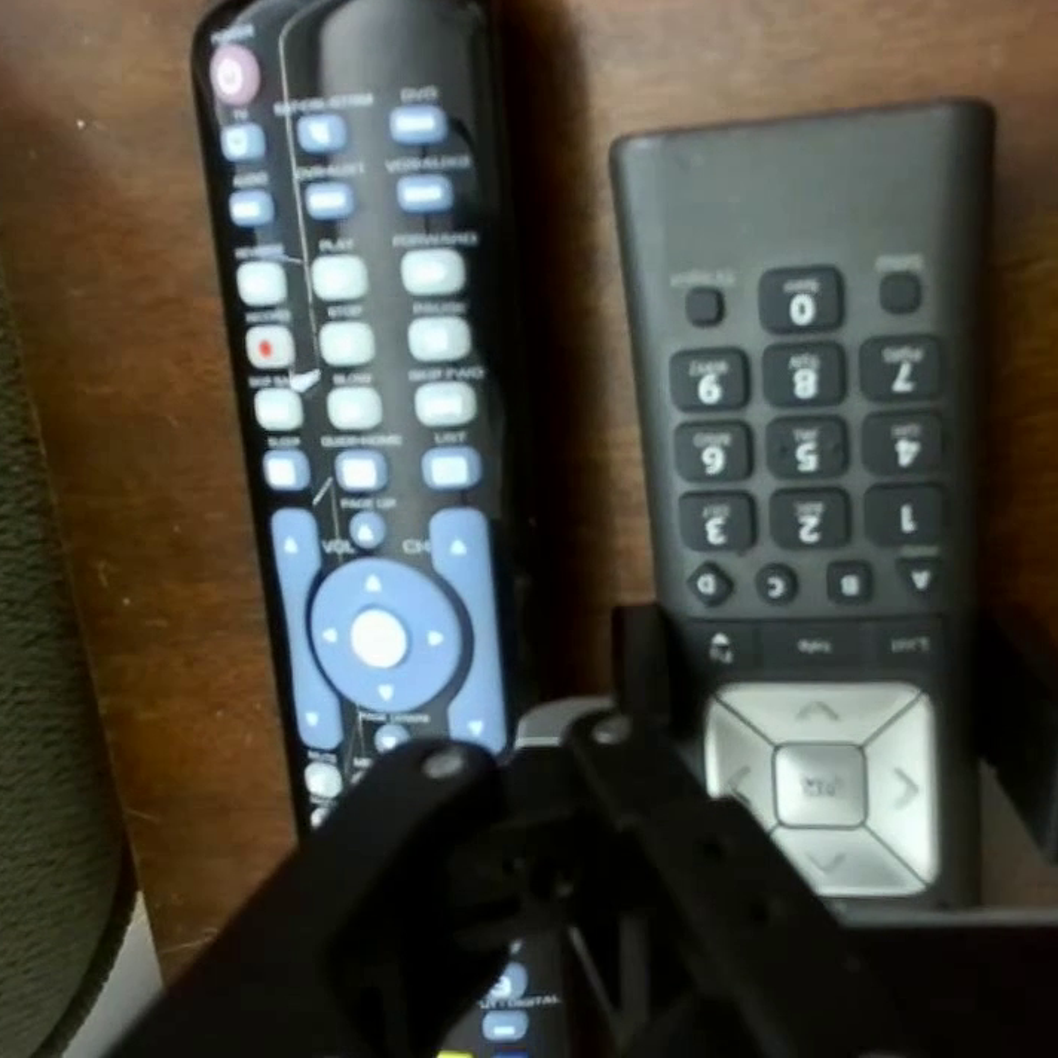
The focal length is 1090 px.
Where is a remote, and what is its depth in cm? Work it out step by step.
Location: (803, 220)
Edges: (649, 497), (975, 503)
Size in pixels = √((975 − 649)² + (503 − 497)²) = 326 px
Actual size ≈ 4.6 cm
Distance from the camera = focal length × actual size / size in pixels = 1090 × 4.6 / 326 = 15.4 cm
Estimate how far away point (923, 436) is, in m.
0.15
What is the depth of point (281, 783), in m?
0.23
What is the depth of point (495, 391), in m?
0.17
